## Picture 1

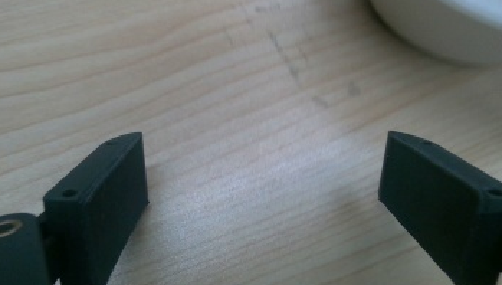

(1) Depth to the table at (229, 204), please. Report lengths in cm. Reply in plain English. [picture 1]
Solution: The camera is 14.1 centimeters from the table at (229, 204).
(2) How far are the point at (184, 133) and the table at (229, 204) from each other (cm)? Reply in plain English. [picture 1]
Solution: approx 4.1 centimeters
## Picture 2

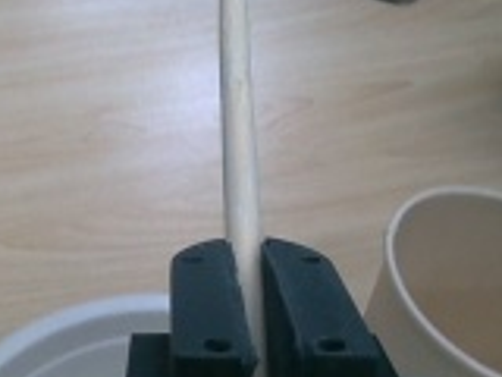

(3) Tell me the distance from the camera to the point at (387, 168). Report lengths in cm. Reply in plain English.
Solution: 35.8 centimeters, roughly.
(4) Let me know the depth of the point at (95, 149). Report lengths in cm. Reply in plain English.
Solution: 31.6 centimeters from the camera.
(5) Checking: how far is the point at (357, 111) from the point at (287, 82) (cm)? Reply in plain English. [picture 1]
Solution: Approximately 4.1 centimeters.
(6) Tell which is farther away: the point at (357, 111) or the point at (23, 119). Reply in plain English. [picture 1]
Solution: The point at (357, 111) is deeper.
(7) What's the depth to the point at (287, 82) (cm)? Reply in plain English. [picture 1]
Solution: It's 17.2 centimeters away.
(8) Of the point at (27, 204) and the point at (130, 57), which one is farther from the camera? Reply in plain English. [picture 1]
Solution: Farther: the point at (130, 57)
